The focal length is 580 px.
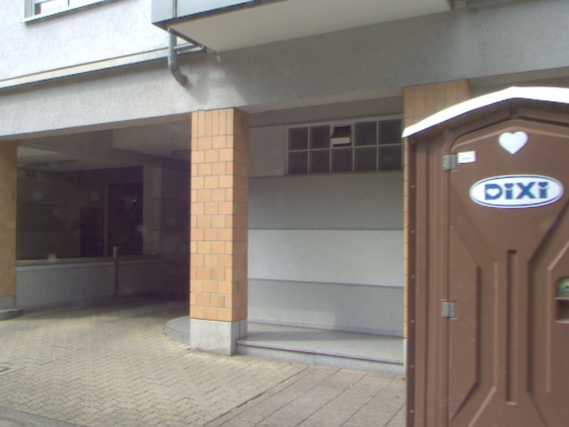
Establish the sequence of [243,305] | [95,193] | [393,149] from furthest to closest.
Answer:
[95,193]
[393,149]
[243,305]

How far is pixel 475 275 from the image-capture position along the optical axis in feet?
10.6

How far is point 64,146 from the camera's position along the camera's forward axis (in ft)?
33.5

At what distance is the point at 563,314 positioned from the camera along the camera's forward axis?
3012mm

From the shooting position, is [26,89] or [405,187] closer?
[405,187]

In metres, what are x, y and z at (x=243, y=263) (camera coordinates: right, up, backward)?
(-0.50, -0.58, -6.95)

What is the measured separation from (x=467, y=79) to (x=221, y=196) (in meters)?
2.90

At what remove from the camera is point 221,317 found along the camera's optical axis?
677 centimetres

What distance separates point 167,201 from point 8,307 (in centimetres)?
469

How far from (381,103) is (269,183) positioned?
1809 millimetres

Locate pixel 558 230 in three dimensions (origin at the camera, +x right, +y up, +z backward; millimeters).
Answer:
(1370, -84, -3066)

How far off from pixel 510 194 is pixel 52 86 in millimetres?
6939

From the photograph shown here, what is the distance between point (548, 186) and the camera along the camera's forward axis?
3092 millimetres

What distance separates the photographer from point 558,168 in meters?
3.05

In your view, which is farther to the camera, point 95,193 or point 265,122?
point 95,193

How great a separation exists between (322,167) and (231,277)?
6.61 feet

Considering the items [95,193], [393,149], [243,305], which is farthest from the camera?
[95,193]

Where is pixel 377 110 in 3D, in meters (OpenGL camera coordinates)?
(1.15, 1.23, -7.42)

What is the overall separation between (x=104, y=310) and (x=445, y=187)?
7670mm

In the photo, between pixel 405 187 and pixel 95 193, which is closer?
pixel 405 187

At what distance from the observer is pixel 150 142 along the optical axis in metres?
11.0

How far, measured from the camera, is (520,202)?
315 centimetres

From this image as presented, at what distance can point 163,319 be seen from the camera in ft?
28.7
